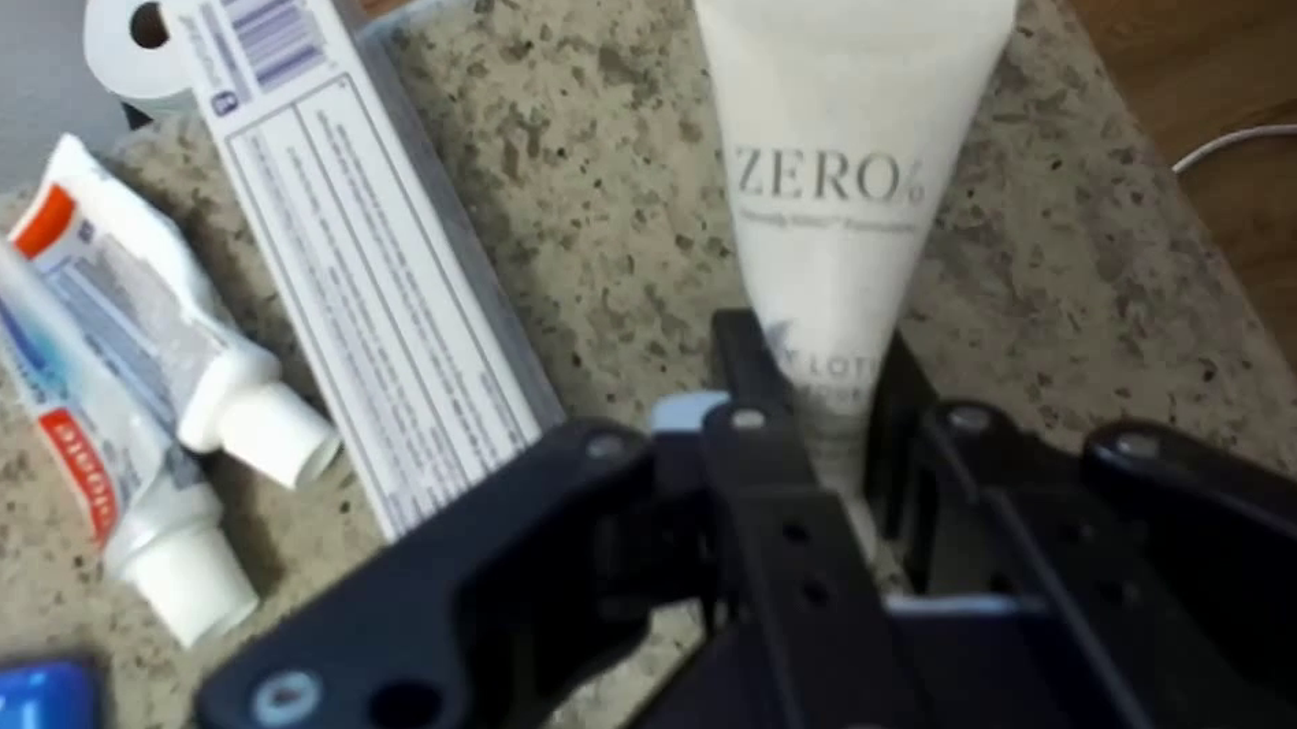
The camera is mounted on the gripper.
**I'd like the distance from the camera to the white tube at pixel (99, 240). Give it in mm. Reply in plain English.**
The camera sees the white tube at pixel (99, 240) at a depth of 224 mm.

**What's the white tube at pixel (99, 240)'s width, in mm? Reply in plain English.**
The breadth of the white tube at pixel (99, 240) is about 25 mm.

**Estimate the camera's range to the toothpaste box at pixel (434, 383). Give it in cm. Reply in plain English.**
The range from the camera to the toothpaste box at pixel (434, 383) is 18.8 cm.

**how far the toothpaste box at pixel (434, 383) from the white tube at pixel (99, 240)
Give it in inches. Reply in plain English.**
Measured in 3D, the distance from the toothpaste box at pixel (434, 383) to the white tube at pixel (99, 240) is 3.7 in.

